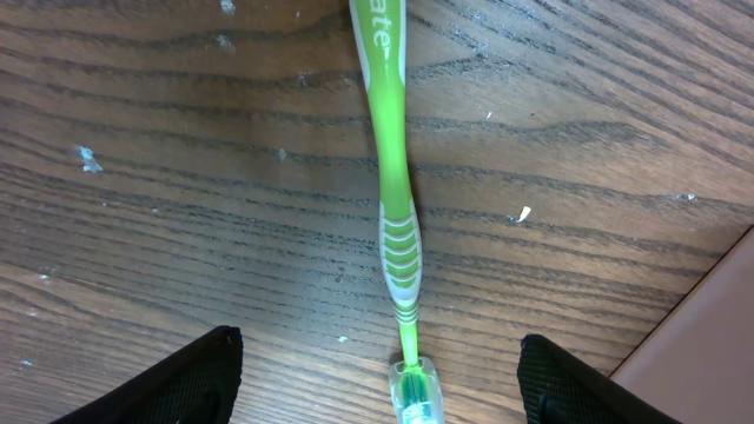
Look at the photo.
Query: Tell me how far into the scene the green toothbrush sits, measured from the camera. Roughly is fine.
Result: 13 centimeters.
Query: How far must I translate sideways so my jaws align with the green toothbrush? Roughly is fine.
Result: Right: 1 centimeter.
